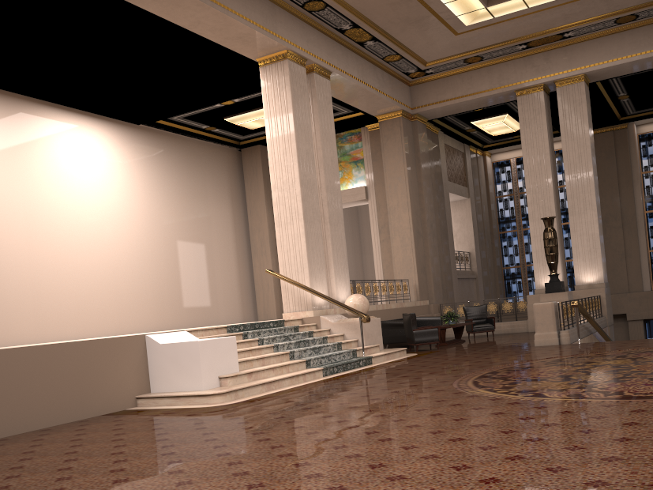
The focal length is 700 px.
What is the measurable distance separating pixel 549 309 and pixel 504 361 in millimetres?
2755

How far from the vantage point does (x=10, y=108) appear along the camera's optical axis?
15364mm

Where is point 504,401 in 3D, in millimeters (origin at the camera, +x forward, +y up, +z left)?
(6465, -1489, -1700)

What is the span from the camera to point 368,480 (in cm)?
400

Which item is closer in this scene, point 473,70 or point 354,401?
point 354,401

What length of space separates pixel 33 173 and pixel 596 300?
1321 centimetres

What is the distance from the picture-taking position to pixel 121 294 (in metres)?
17.2

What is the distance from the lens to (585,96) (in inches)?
699

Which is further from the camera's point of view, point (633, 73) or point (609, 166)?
point (609, 166)

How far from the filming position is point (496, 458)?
13.8 feet

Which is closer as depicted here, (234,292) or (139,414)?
(139,414)

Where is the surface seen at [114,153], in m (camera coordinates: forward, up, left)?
(17.75, 2.23, 5.26)

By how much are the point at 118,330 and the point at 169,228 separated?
3391mm

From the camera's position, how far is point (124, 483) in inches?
182

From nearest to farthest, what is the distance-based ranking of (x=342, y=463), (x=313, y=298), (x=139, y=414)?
(x=342, y=463) → (x=139, y=414) → (x=313, y=298)

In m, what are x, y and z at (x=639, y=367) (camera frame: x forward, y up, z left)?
(8.07, -1.46, -3.74)

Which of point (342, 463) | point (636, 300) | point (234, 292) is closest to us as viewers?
point (342, 463)

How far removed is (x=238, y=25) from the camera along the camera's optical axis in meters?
13.1

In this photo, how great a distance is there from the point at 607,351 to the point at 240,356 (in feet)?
18.6

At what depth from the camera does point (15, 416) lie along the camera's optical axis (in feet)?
25.5

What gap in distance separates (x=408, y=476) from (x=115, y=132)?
51.2ft

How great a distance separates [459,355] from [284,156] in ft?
17.6

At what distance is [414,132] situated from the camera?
20019 millimetres
